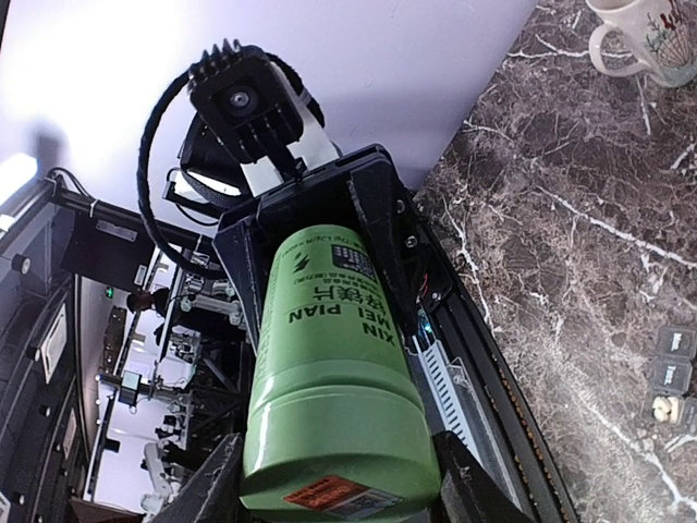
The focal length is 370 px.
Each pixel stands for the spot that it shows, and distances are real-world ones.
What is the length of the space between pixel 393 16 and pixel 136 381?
11.556ft

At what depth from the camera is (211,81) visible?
0.425ft

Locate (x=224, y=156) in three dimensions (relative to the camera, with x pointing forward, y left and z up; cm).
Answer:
(24.0, 7.7, 7.2)

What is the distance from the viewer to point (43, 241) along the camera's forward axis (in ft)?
12.63

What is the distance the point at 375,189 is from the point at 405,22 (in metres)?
0.58

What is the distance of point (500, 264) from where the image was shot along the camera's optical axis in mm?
476

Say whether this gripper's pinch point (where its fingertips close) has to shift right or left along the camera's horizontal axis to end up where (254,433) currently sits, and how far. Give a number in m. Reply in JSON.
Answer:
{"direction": "left", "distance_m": 0.019}

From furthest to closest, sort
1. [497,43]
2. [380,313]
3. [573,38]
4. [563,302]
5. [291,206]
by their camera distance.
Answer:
[497,43] → [573,38] → [563,302] → [291,206] → [380,313]

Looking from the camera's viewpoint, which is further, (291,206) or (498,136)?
(498,136)

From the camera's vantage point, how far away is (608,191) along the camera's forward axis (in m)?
0.34

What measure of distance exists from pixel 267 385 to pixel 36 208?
765 mm

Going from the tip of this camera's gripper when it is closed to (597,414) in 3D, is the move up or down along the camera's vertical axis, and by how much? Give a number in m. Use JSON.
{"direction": "down", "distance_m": 0.098}

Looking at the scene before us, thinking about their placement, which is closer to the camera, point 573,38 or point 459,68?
point 573,38

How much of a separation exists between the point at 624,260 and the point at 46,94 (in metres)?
0.96

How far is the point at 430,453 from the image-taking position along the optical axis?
74 mm

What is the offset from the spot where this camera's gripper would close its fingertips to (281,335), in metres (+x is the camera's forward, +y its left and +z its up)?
(0.006, 0.016, 0.032)

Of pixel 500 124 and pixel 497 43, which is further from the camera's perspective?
pixel 497 43

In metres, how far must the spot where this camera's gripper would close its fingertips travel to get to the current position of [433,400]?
0.46

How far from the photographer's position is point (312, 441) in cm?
6.8

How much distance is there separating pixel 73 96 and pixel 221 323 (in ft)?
4.13

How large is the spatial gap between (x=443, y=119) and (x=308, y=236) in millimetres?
649

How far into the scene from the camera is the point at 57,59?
0.50 metres

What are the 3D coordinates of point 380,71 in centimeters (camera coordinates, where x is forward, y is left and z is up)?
(62.4, -7.9, 35.1)

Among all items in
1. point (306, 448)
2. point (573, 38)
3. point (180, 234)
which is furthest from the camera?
point (180, 234)

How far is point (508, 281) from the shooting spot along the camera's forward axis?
455mm

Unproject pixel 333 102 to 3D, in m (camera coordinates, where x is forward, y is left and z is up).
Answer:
(0.653, 0.008, 0.296)

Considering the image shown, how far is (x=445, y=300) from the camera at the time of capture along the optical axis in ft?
1.82
